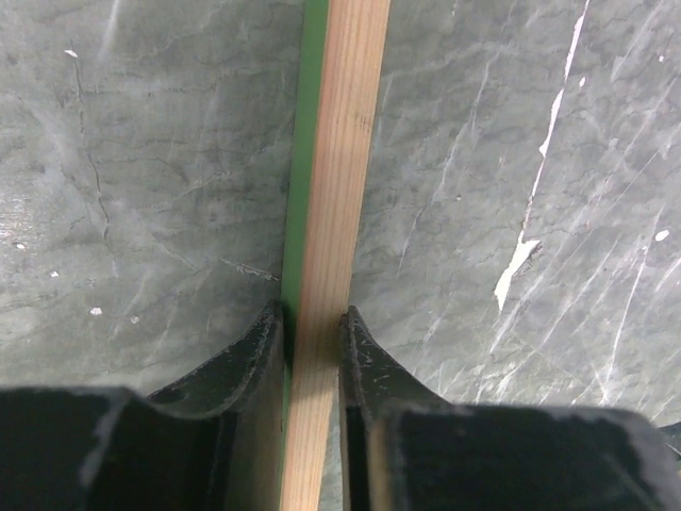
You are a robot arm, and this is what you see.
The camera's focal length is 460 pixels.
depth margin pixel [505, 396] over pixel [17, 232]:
10.3 centimeters.
